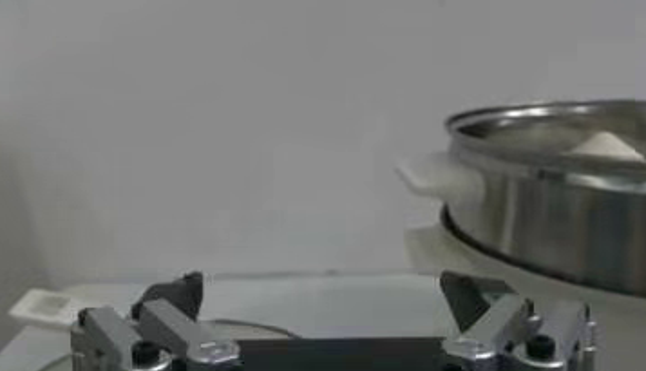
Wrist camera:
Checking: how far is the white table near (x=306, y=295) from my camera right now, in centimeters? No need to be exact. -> 69 cm
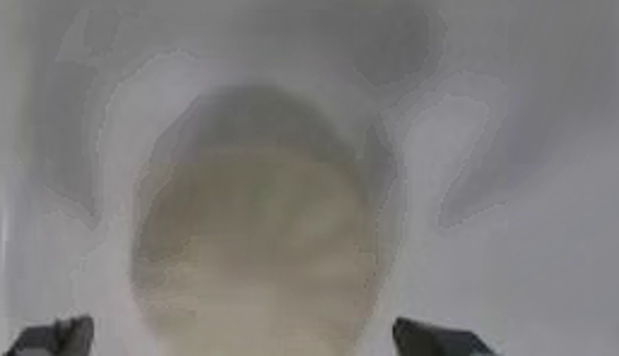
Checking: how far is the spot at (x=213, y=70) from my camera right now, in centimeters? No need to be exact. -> 26 cm
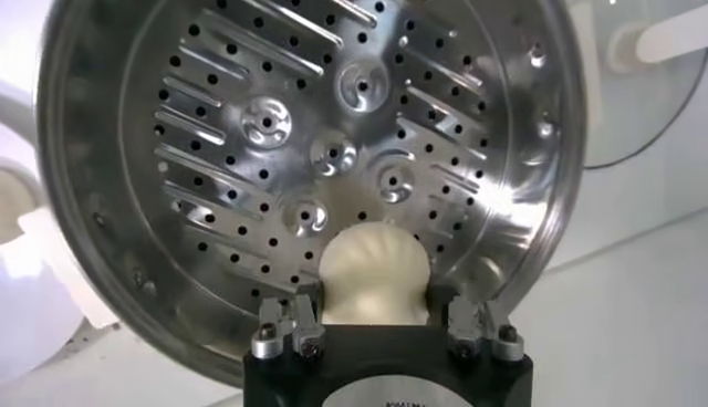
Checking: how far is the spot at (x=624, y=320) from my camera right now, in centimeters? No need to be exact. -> 55 cm
